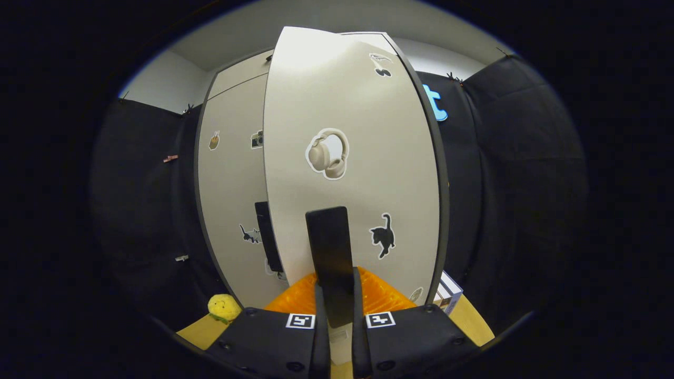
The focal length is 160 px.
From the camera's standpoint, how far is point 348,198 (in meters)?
0.14

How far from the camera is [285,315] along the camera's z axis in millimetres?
63

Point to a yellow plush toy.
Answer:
[224, 307]

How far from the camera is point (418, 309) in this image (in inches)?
2.32
